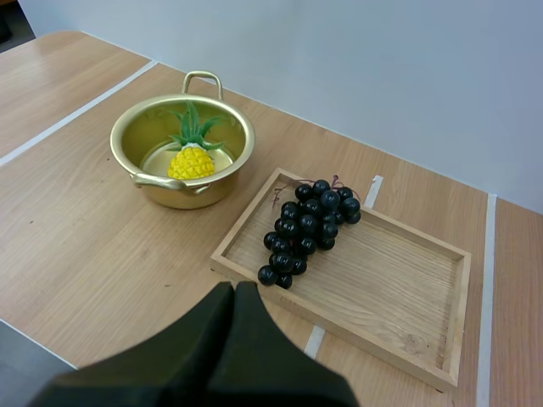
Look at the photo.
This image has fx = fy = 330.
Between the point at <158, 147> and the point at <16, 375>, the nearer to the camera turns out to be the point at <16, 375>.
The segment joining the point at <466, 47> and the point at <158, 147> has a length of 15.8 in.
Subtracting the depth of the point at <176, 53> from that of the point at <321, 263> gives -7.9 in.
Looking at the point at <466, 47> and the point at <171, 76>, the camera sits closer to the point at <466, 47>.
